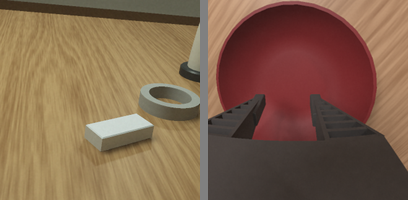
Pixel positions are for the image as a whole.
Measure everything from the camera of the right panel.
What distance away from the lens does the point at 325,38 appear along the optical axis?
5.67 inches

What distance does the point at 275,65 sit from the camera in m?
0.166

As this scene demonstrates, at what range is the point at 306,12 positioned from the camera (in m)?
0.123

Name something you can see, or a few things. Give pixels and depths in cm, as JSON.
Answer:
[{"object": "bowl", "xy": [295, 67], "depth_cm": 16.5}]

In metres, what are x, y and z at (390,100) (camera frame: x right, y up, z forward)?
(0.092, -0.003, 0.170)

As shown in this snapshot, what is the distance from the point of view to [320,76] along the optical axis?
0.165 meters

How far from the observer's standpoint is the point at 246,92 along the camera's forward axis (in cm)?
17.2

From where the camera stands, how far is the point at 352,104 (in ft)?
0.516

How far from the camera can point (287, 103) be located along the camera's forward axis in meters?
0.180

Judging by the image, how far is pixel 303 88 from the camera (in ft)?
0.564
